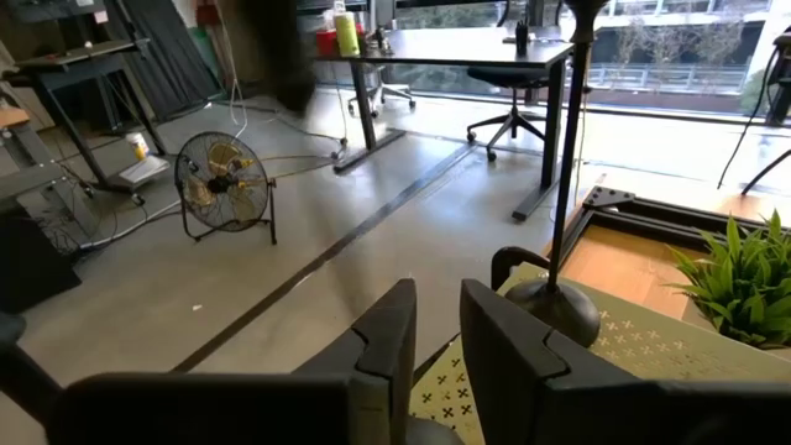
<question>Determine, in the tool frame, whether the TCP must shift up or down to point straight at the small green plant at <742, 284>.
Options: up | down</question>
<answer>down</answer>
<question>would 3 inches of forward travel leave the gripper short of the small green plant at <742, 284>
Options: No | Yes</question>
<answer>Yes</answer>
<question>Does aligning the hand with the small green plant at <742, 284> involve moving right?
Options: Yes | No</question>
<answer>Yes</answer>
